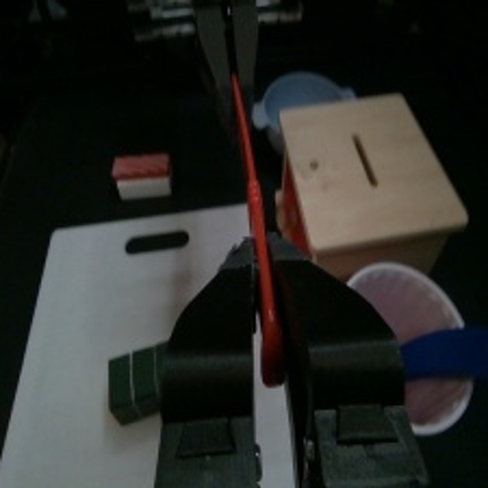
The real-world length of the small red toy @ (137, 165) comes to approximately 6.9 cm.
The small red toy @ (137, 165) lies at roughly 42.1 cm from the camera.
